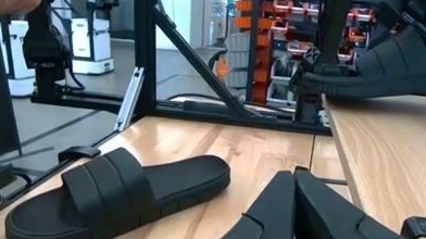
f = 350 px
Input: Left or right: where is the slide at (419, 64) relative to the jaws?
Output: Right, no doubt.
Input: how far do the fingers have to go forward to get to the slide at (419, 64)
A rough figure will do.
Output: 26 cm along the approach axis.
